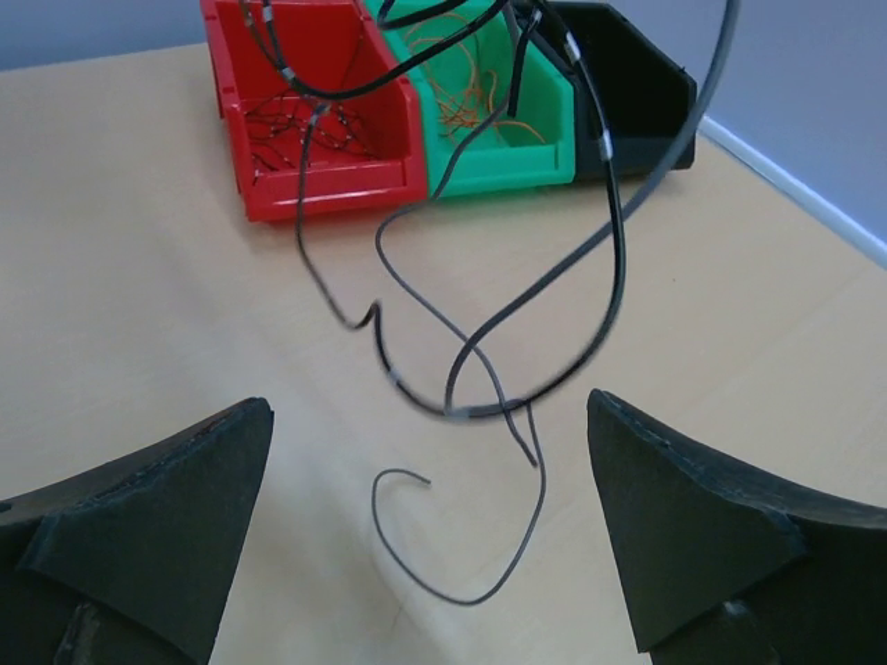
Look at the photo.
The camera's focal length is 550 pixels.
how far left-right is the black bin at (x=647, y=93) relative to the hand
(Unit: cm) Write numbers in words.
Right by eighteen centimetres
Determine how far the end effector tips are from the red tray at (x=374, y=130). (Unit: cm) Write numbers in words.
Thirty-two centimetres
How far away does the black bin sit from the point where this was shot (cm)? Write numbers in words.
Forty-eight centimetres
